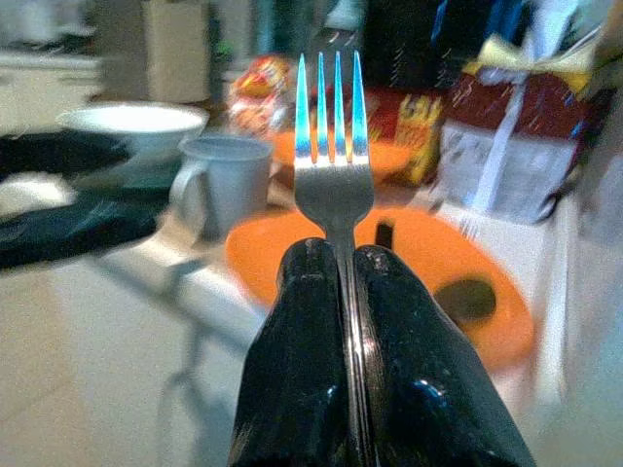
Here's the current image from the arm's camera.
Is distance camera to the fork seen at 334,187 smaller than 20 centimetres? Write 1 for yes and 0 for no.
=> 1
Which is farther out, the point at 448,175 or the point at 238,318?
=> the point at 448,175
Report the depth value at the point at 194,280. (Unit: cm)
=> About 27.9 centimetres from the camera.
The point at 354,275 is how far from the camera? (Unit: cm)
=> Roughly 8.9 centimetres from the viewpoint.
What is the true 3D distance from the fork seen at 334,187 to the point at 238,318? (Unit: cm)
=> roughly 16.8 centimetres
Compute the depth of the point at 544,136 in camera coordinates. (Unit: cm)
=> The depth is 42.3 centimetres.
